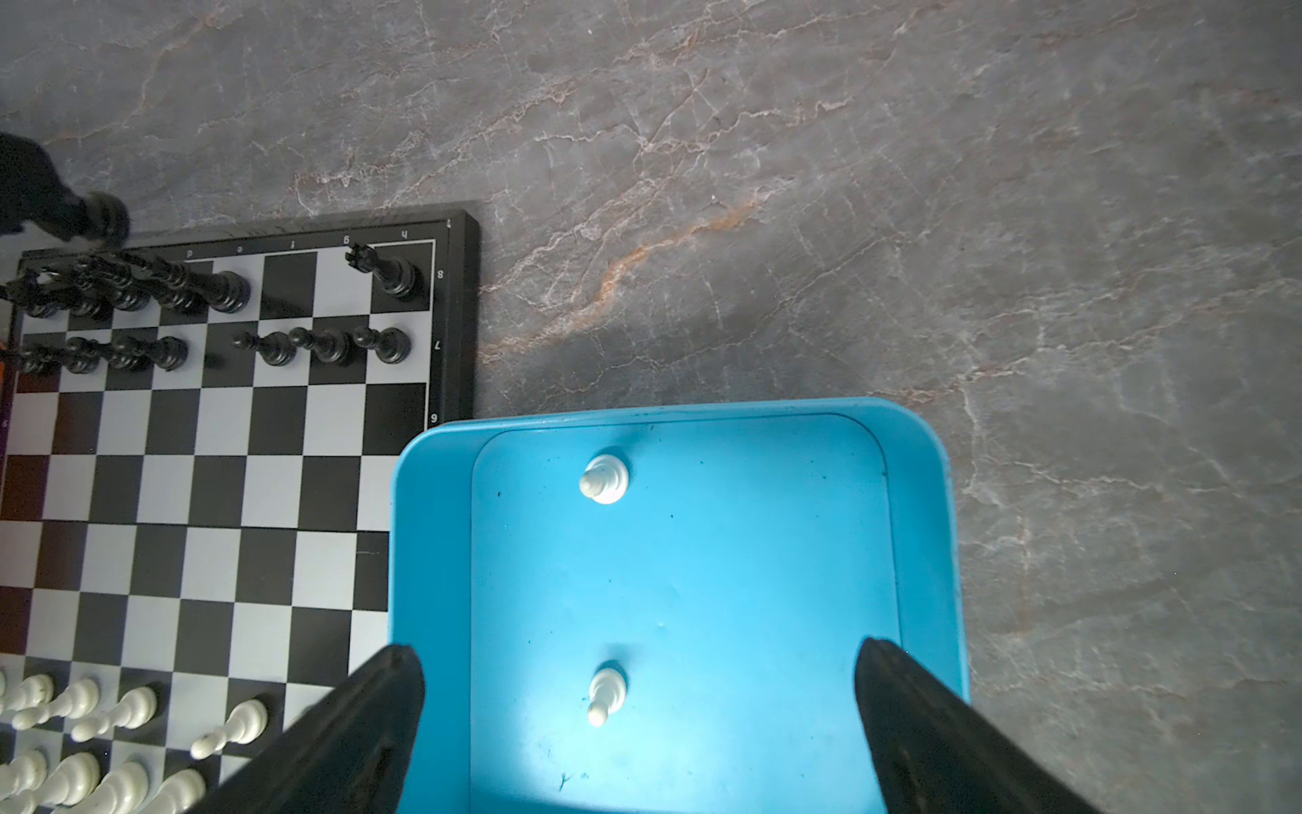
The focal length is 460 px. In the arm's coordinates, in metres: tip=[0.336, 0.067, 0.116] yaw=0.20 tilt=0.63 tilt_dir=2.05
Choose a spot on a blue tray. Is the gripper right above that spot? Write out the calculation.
Blue tray: pixel (704, 564)
Where the gripper would land: (679, 563)
Offset right in the image ≈ 0.010 m
Offset up in the image ≈ 0.000 m
Image right, in the arm's axes = (cos(yaw), sin(yaw)) = (cos(0.20), sin(0.20)) = (0.980, 0.199)
Image up, in the arm's axes = (-sin(yaw), cos(yaw)) = (-0.199, 0.980)
Move = offset right × image right + offset up × image up = 0.010 × (0.980, 0.199) + 0.000 × (-0.199, 0.980) = (0.010, 0.002) m
Target = tip + move = (0.336, 0.067) + (0.010, 0.002) = (0.346, 0.069) m
Length of the move = √(0.010² + 0.002²) = 0.010 m
Lined up (within 0.02 m)? 0.010 < 0.02, so yes
